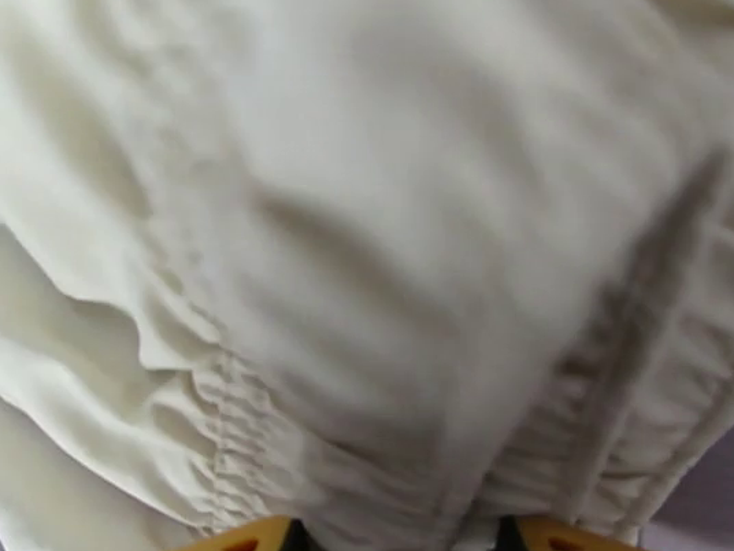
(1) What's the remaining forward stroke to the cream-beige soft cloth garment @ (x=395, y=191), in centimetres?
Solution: About 1.8 cm.
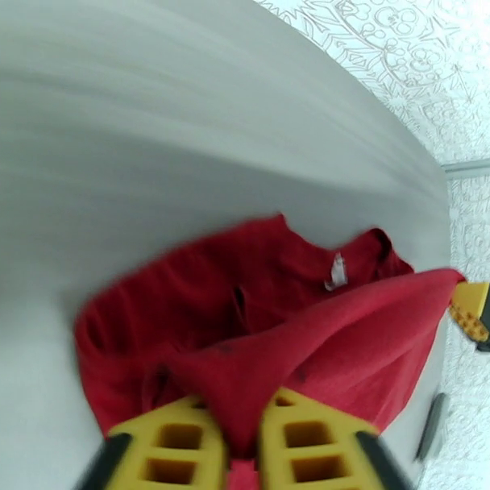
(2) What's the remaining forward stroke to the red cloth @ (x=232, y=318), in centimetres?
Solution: About 7.5 cm.
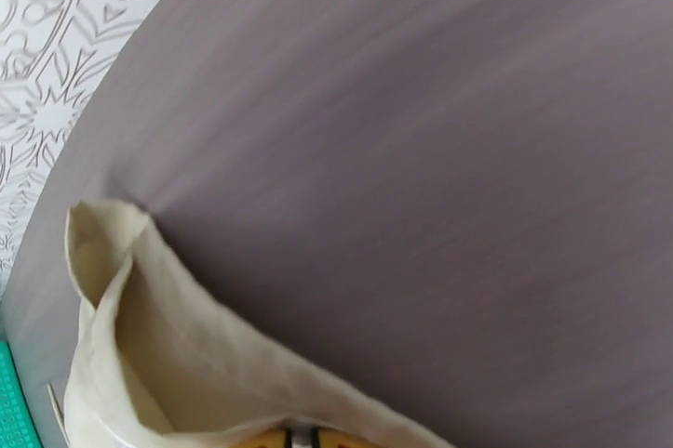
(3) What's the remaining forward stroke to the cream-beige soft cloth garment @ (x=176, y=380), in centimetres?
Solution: About 2.6 cm.
